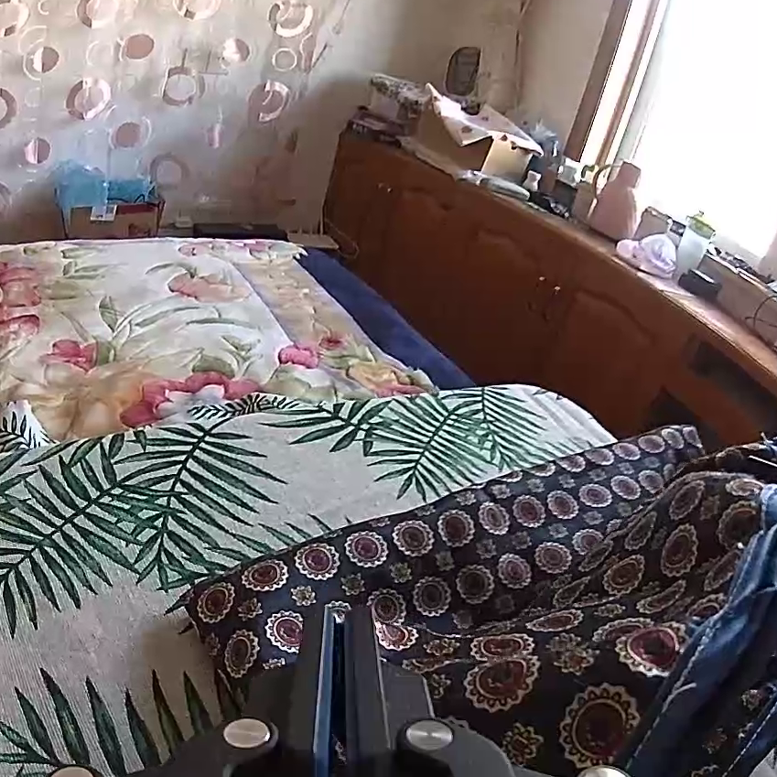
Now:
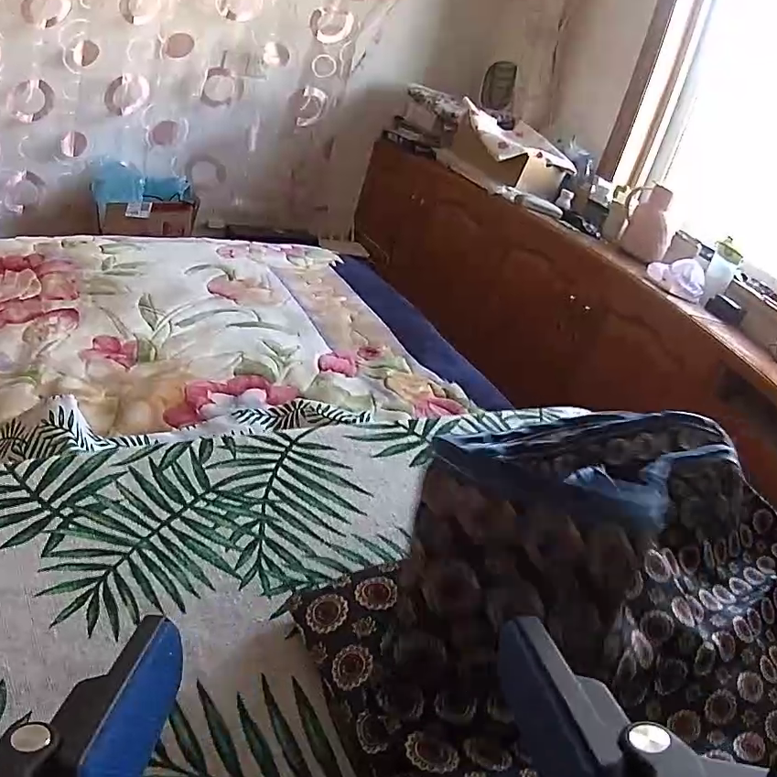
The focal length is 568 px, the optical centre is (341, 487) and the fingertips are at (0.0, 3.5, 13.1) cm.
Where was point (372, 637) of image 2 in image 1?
[257, 620]
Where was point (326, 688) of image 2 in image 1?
[219, 681]
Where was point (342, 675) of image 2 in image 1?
[233, 664]
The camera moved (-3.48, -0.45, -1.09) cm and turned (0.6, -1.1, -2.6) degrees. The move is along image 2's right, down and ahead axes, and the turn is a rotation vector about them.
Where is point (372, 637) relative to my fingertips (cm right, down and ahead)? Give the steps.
Match in image 1: (257, 620)
Lens distortion: small
Corrected for the turn = (257, 620) rotated by (-0.6, 1.1, 2.6) degrees = (262, 622)
Shift in x = 262 - 372 = -110 px
Pixels from centre = 262 - 341 = -79 px
Depth = (focal length · move right - pixels from centre · move ahead) / shift = (568 · (-3.48) - (-79) · (-1.09)) / (-110) = (-1976.64 - 86.11) / (-110) = -2062.75 / (-110) = 18.8 cm
Right of the camera ≈ 1.1 cm
Down from the camera ≈ 5.1 cm
From the fingertips = (right, down, depth) - fingertips = (1.1, 5.1, 18.8) - (0.0, 3.5, 13.1) = (1.1, 1.6, 5.7) cm
Between the fingers? no
